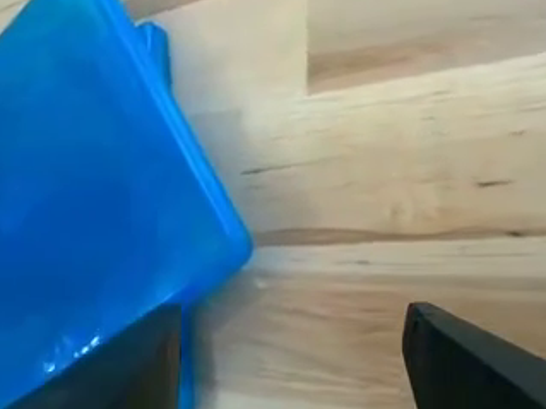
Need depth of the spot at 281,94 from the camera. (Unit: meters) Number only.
0.176

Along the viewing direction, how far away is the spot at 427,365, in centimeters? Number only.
9.4

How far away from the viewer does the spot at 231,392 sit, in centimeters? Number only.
16.2

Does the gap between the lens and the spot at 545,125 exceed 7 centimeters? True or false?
True.

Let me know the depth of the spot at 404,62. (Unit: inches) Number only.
6.2

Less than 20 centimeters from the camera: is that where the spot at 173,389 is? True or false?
True.

